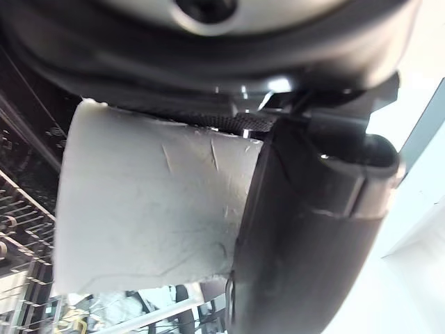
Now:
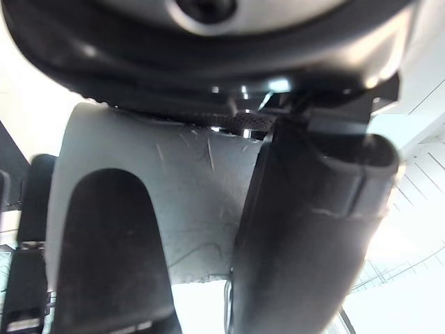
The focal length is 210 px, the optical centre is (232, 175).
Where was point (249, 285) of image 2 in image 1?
on the gripper
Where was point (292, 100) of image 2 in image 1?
on the gripper
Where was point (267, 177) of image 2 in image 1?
on the gripper
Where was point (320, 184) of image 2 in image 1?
on the gripper
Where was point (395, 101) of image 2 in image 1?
on the gripper
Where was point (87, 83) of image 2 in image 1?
on the gripper
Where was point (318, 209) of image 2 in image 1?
on the gripper
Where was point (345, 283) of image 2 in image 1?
on the gripper
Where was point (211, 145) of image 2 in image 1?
moved
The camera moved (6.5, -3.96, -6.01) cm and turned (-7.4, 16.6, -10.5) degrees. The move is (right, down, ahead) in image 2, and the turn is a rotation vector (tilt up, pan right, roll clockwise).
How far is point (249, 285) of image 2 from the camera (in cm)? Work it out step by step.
Same point in image 1: it moves with the camera, so can't triangulate
Depth ≈ 7.4 cm
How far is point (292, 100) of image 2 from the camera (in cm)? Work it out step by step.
Same point in image 1: it moves with the camera, so can't triangulate
Depth ≈ 6.1 cm
